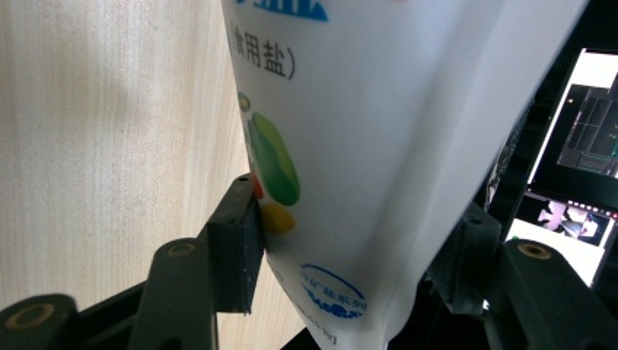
Input: Guess how far the bag at <379, 145> is from the lens.
Output: 0.057 m
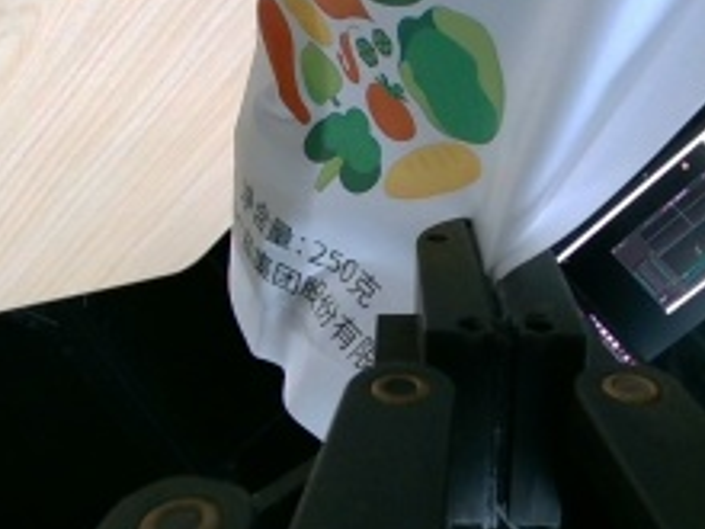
Input: Guess how far the bag at <443, 56> is from the lens.
Output: 0.096 m
